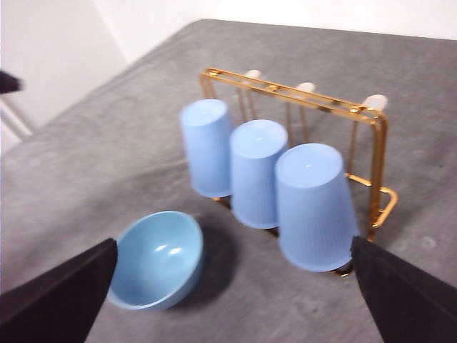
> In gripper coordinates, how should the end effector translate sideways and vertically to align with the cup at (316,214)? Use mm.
70 mm to the right / 63 mm down
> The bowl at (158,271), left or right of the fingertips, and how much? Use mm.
97 mm to the left
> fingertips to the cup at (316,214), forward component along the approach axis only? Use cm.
About 14.0 cm
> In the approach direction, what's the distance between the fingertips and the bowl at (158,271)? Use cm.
About 23.1 cm
